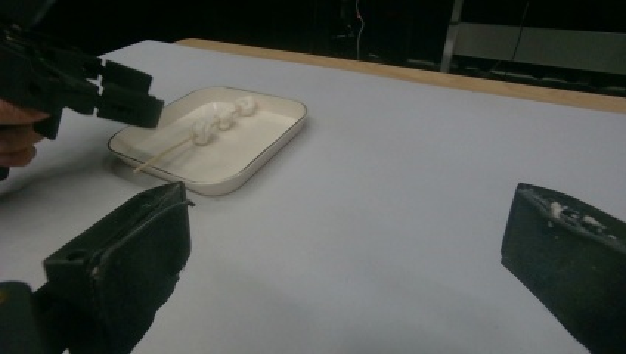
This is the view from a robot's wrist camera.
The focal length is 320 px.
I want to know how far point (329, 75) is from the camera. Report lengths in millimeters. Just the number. 431
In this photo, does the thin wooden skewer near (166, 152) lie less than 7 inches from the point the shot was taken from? no
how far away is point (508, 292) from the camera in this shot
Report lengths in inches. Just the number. 7.0
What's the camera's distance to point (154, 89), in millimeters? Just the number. 427
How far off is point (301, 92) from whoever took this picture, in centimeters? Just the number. 39.7
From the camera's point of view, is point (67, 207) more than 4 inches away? yes
